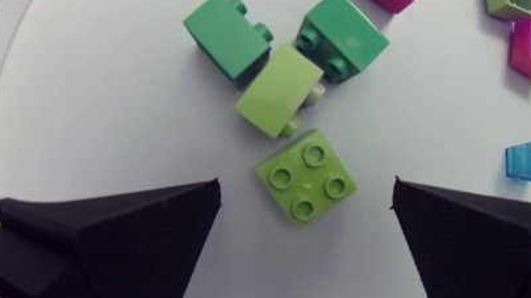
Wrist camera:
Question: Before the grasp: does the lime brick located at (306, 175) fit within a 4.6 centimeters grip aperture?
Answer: Yes.

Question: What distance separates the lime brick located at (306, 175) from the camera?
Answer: About 12.0 centimeters.

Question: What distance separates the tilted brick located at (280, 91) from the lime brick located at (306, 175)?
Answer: About 3.7 centimeters.

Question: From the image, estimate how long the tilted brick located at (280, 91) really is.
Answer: About 3.1 centimeters.

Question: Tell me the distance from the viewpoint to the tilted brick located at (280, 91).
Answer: About 10.8 centimeters.

